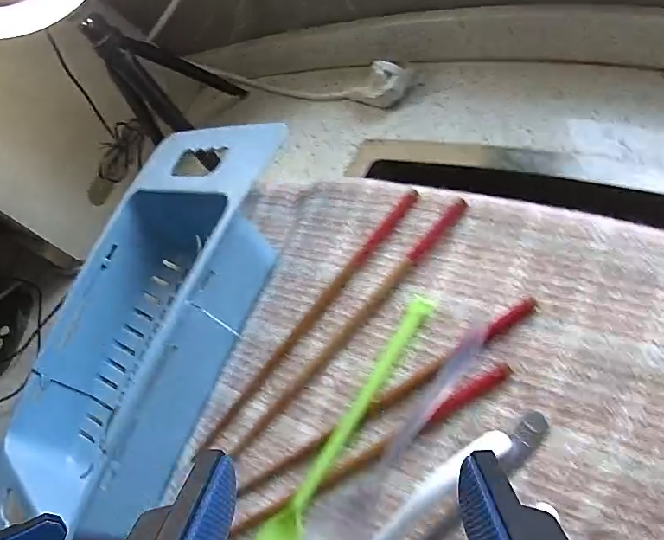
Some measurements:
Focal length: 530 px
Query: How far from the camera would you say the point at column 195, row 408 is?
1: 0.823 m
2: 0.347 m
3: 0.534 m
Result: 2: 0.347 m
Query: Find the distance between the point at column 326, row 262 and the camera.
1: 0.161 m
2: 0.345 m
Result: 2: 0.345 m
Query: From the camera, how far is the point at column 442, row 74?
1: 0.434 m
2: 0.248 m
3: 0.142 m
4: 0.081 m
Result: 1: 0.434 m
